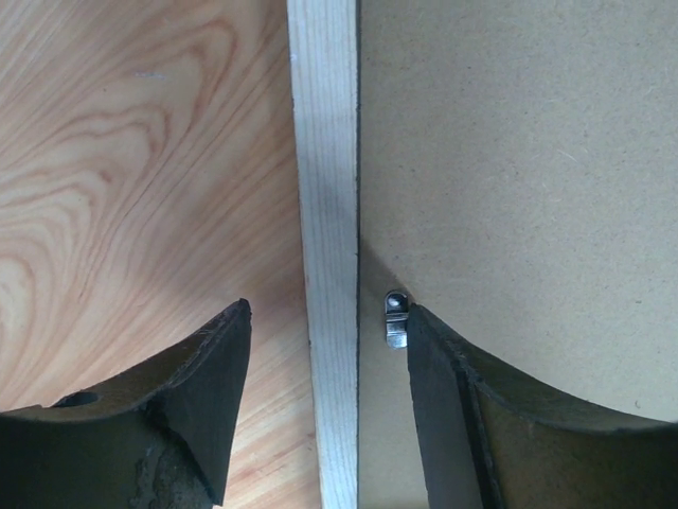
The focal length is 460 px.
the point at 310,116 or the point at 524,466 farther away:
point at 310,116
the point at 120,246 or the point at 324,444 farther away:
point at 324,444
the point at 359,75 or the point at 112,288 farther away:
point at 112,288
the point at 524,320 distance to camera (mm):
157
